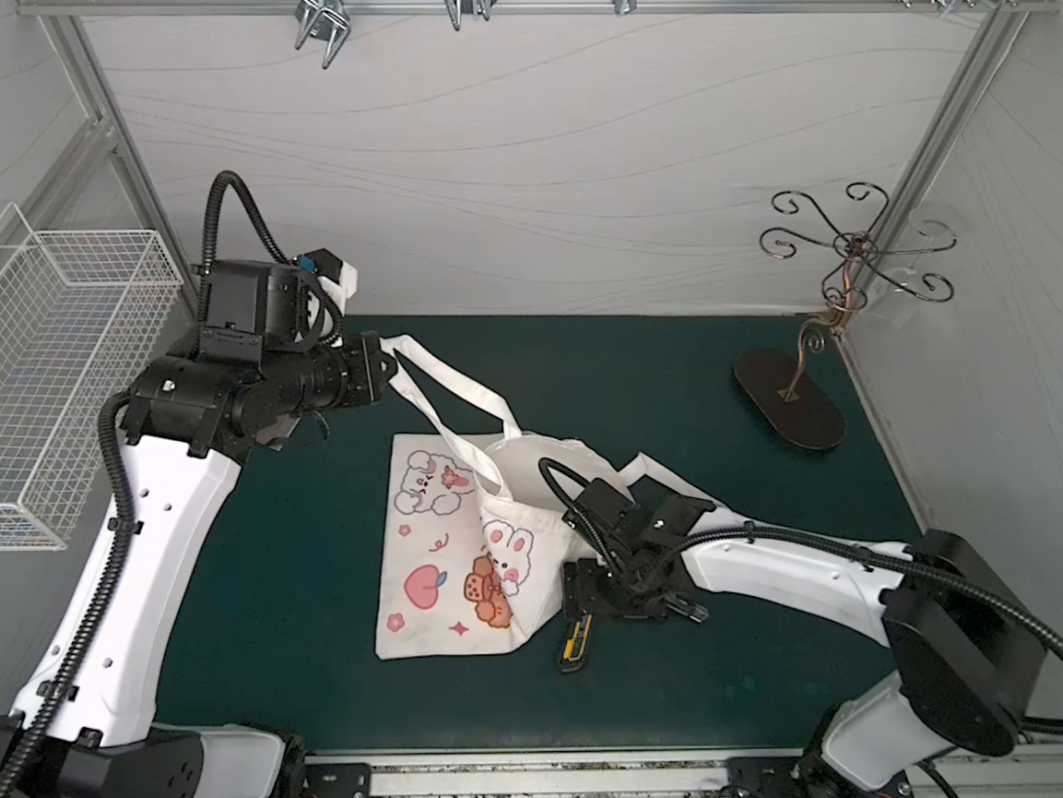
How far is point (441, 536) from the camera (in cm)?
95.3
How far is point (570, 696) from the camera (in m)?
0.83
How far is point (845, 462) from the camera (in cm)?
105.8
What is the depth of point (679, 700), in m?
0.82
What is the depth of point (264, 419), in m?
0.49
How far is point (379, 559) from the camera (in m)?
0.93
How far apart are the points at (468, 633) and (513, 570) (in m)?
0.12
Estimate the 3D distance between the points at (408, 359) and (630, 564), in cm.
31.9
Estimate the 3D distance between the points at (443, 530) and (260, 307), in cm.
53.9
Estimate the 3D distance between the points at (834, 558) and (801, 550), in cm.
2.8
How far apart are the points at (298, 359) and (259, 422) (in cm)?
10.4
